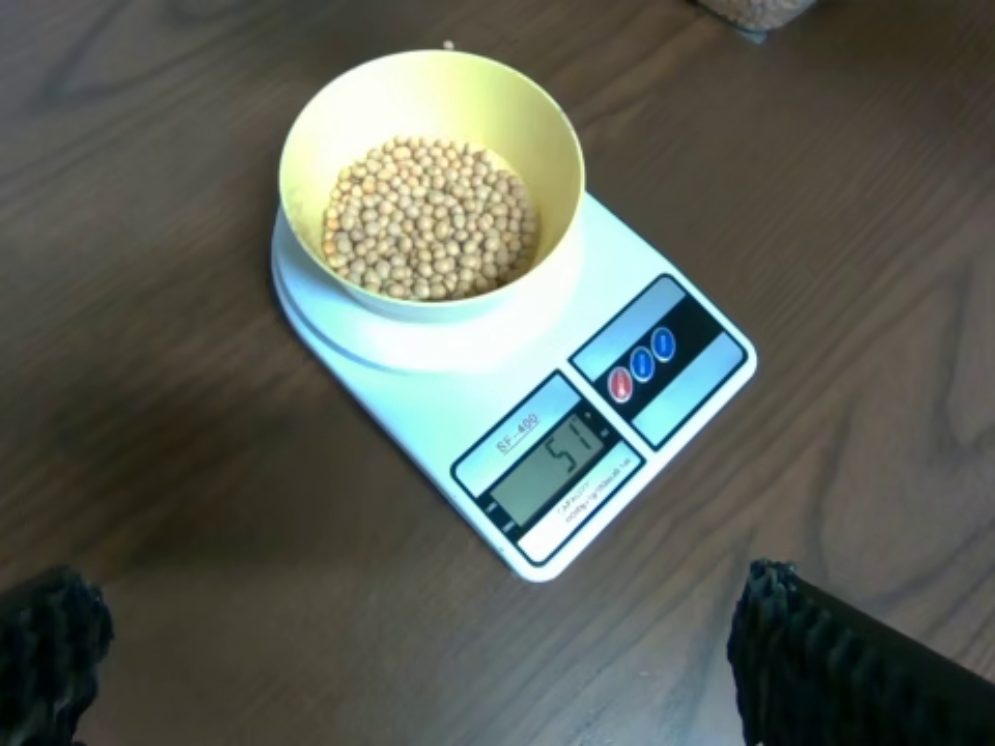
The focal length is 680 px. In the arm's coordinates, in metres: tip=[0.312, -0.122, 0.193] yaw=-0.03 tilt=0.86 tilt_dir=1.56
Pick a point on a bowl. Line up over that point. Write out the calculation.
Bowl: pixel (440, 94)
Going straight down, the gripper lands at: (428, 644)
Offset right in the picture ≈ 0.004 m
Offset up in the picture ≈ 0.223 m
Picture right, in the arm's axes = (cos(yaw), sin(yaw)) = (cos(-0.03), sin(-0.03)) = (1.000, -0.030)
Picture up, in the arm's axes = (-sin(yaw), cos(yaw)) = (0.030, 1.000)
Move = offset right * picture right + offset up * picture up = 0.004 * (1.000, -0.030) + 0.223 * (0.030, 1.000) = (0.011, 0.223) m
Goal = tip + move = (0.312, -0.122) + (0.011, 0.223) = (0.323, 0.101) m
Distance to move = sqrt(0.011^2 + 0.223^2) = 0.223 m
Already lined up (within 0.02 m)? 0.223 >= 0.02, so no
